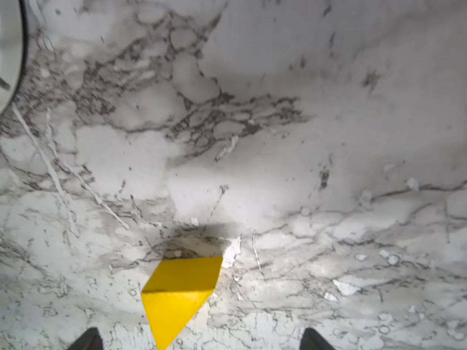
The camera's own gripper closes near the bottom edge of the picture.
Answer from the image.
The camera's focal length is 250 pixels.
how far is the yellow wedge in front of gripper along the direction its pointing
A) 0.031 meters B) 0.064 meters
A
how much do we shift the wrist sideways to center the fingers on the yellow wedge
0.010 meters left
